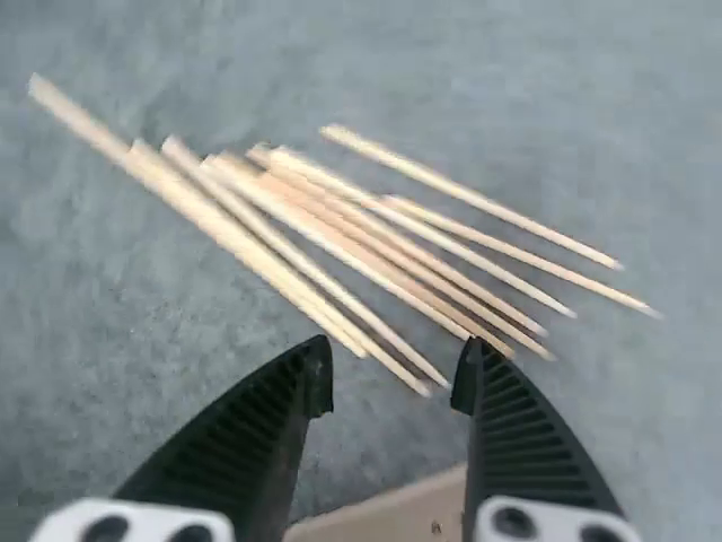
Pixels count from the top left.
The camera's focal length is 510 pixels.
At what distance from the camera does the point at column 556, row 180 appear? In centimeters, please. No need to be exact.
29
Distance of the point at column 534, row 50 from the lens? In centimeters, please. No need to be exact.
27
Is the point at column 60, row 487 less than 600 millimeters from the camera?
Yes
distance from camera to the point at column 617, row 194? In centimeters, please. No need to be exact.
31
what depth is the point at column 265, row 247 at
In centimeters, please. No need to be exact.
25
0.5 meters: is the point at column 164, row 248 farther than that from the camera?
No
